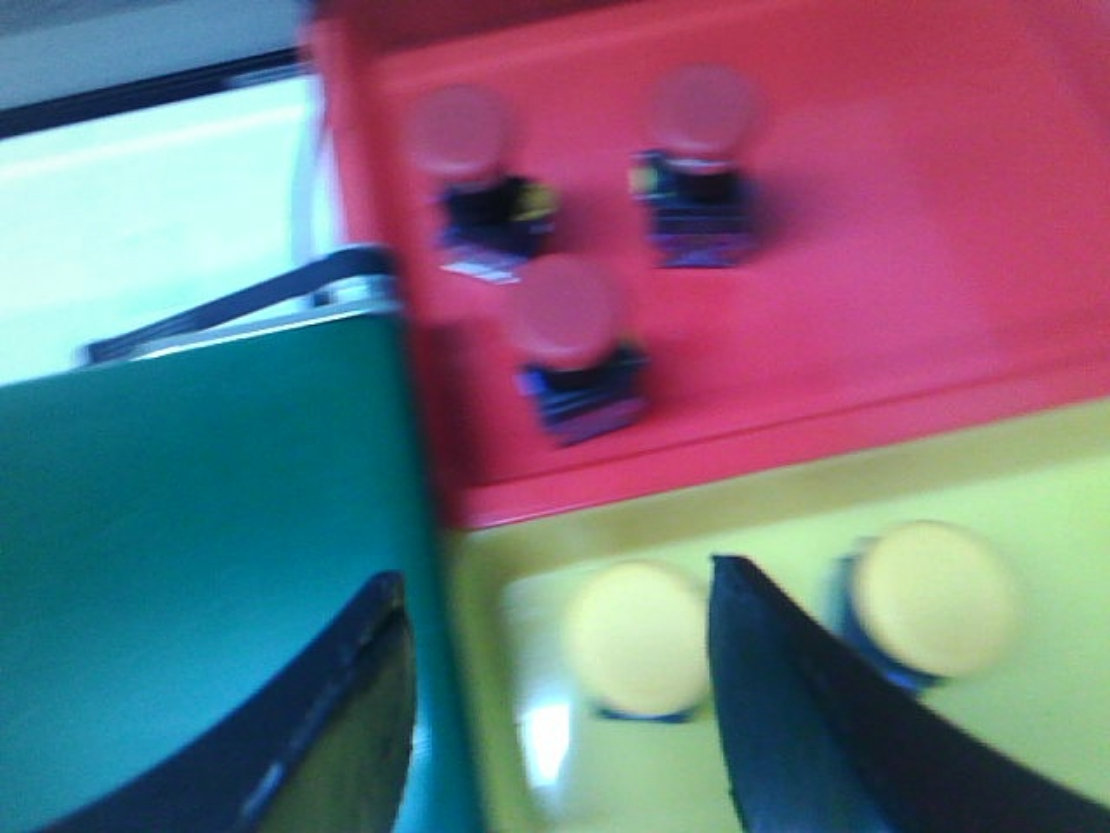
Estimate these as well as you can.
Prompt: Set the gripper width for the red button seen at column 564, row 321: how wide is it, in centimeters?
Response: 3.4

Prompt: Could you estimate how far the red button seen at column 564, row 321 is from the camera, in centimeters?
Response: 24.8

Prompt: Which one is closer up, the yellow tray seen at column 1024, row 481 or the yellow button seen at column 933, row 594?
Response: yellow button

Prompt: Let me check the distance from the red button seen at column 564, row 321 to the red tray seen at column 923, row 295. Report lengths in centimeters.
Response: 16.1

